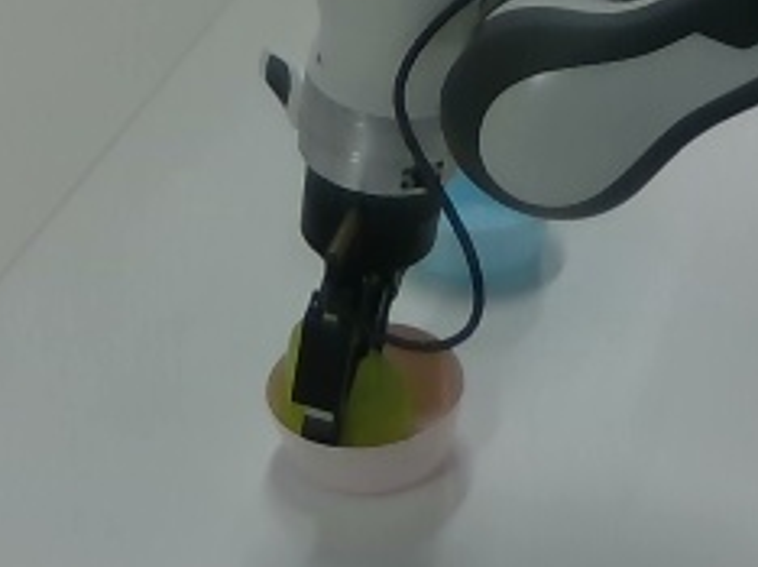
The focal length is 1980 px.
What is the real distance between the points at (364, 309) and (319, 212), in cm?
6.5
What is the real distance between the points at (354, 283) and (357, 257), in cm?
1.7
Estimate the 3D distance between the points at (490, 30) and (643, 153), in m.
0.086
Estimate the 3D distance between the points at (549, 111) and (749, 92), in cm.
8.5
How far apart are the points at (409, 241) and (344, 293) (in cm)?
4.6
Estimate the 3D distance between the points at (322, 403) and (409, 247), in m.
0.095
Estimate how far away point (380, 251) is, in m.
1.031
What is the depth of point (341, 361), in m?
1.036
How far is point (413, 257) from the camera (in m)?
1.042
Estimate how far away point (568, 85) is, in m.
0.843
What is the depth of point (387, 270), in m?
1.040
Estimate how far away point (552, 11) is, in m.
0.861
